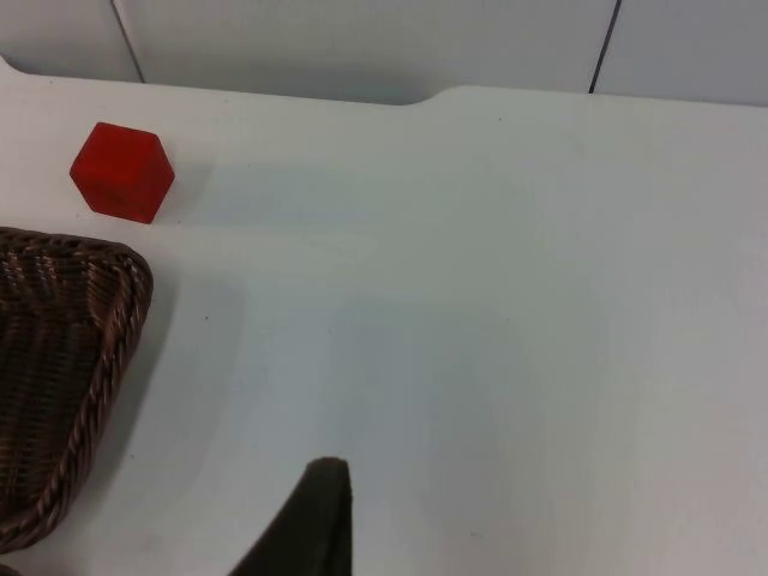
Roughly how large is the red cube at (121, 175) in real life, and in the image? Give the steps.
Physical size ≈ 6.7 cm
Opposite edges: (112, 215), (132, 129)
Apparent size = √((132 − 112)² + (215 − 129)²) = 88 px
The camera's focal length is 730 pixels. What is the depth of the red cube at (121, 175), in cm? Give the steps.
Distance from the camera = focal length × physical size ÷ apparent size = 730 × 6.7 ÷ 88 = 55.6 cm
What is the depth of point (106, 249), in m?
0.466
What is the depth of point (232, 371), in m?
0.498
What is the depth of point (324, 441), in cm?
47.2
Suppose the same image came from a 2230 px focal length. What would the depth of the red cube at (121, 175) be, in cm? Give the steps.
Distance from the camera = focal length × physical size ÷ apparent size = 2230 × 6.7 ÷ 88 = 169.8 cm
